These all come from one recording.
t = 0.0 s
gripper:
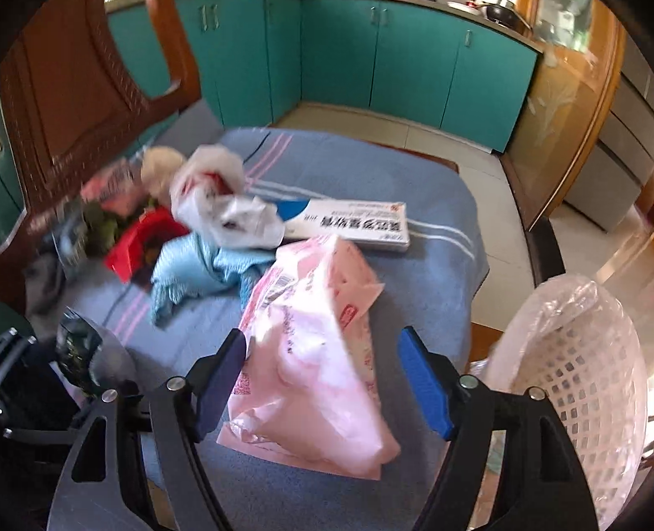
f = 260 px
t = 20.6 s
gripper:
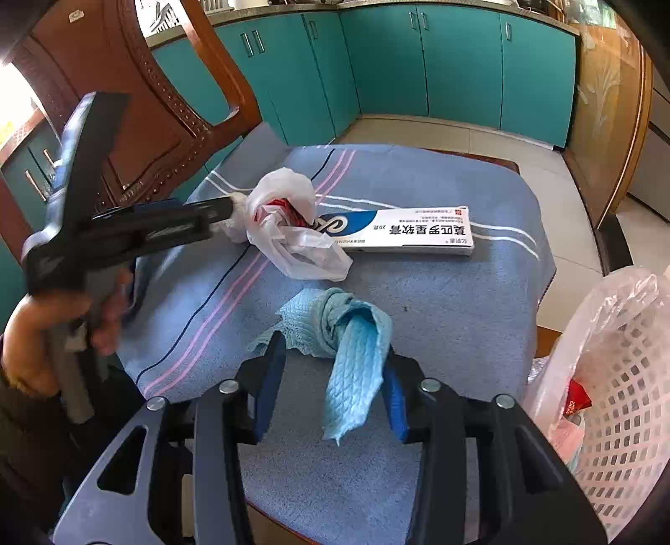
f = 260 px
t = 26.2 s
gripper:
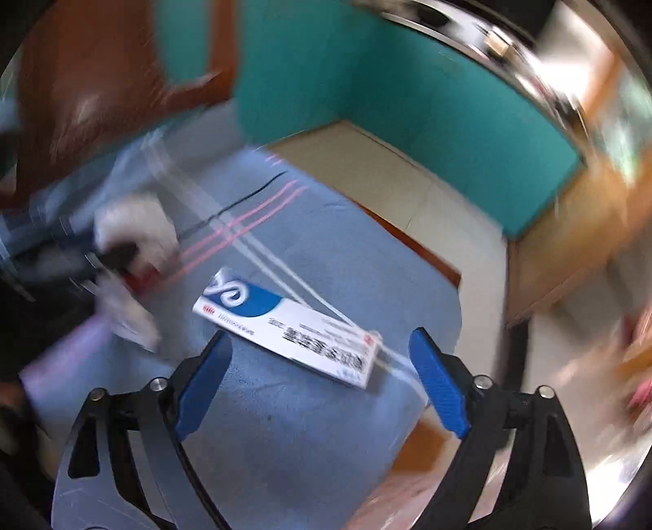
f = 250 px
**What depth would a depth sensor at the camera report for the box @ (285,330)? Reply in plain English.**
Somewhere near 16.1 centimetres.

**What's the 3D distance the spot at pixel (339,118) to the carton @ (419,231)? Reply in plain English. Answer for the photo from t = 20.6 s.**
Just about 128.3 centimetres.

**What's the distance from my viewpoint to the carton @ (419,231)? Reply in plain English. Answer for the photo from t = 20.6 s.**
The camera is 18.7 centimetres from the carton @ (419,231).

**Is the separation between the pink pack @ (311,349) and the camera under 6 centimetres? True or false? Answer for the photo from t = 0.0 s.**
false

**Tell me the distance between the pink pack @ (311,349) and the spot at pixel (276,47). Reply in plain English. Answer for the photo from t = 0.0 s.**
Straight line: 132.9 centimetres.

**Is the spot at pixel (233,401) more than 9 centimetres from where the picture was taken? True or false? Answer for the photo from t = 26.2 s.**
true

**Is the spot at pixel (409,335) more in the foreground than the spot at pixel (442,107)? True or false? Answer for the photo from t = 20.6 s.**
true

